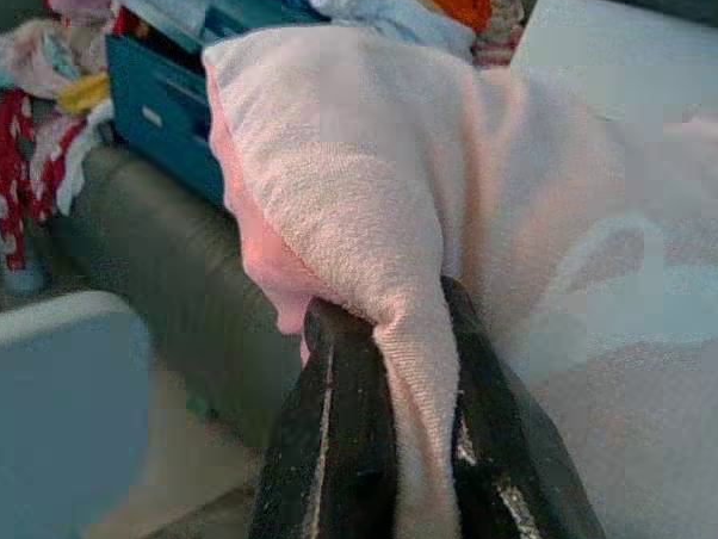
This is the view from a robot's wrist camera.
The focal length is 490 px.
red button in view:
no
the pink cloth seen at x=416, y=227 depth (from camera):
8.1 cm
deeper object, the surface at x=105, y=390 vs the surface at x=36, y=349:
the surface at x=105, y=390
